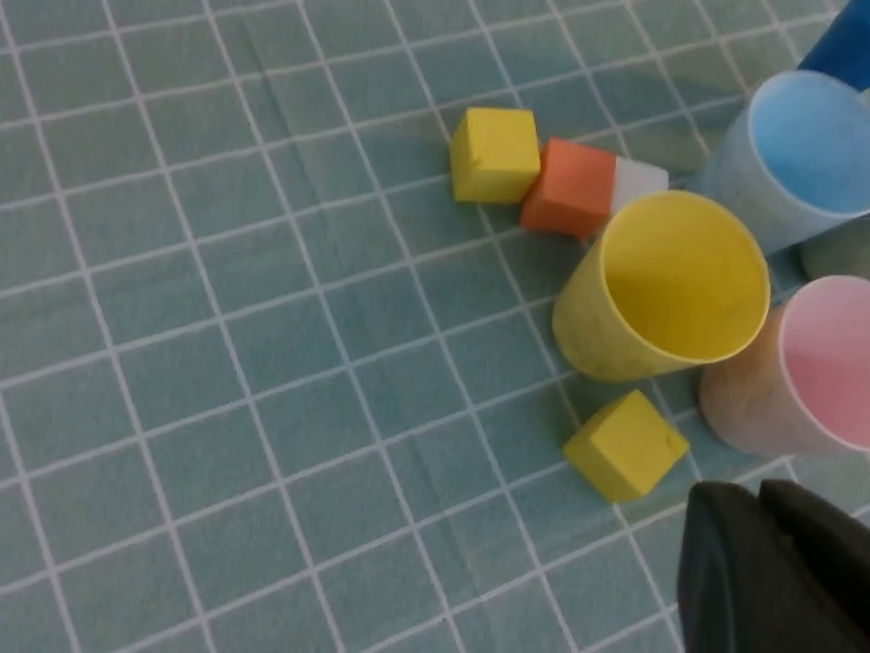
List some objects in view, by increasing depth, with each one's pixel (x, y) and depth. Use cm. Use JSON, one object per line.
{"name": "yellow cube", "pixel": [627, 448], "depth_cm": 36.9}
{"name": "yellow cup", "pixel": [673, 280], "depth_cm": 39.6}
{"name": "yellow cube", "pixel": [495, 155], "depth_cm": 40.2}
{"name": "orange cube", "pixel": [572, 192], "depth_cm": 40.5}
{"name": "pink cup", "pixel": [802, 385], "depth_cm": 41.2}
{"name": "white cube", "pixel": [634, 180], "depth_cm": 42.4}
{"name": "light blue cup", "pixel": [794, 166], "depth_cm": 42.7}

